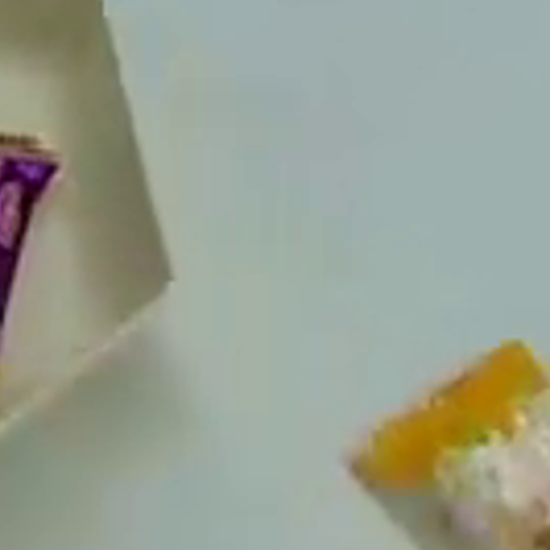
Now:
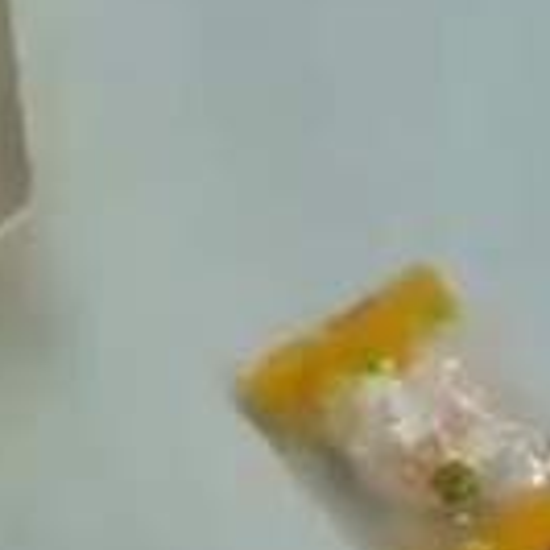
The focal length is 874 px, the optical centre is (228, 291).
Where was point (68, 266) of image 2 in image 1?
[185, 342]
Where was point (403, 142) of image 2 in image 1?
[487, 220]
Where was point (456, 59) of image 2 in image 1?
[530, 137]
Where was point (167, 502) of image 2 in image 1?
out of view
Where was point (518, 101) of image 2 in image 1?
out of view
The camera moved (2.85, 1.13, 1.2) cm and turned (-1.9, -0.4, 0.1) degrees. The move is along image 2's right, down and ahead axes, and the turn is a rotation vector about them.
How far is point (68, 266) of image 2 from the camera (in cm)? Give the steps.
Same point in image 1: (185, 342)
Lens distortion: small
With the camera's turn undone = (185, 342) rotated by (1.9, 0.4, -0.1) degrees = (191, 313)
Shift in x = 191 − 68 = 123 px
Pixels from centre = 191 − 228 = -37 px
Depth = (focal length × move right − pixels from centre × move ahead) ÷ shift = (874 × 2.85 − (-37) × 1.2) ÷ 123 = (2490.9 − (-44.4)) ÷ 123 = 2535.3 ÷ 123 = 20.6 cm
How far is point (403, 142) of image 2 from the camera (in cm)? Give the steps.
Same point in image 1: (487, 220)
Lens distortion: too large to triangulate
Depth ≈ 22.4 cm
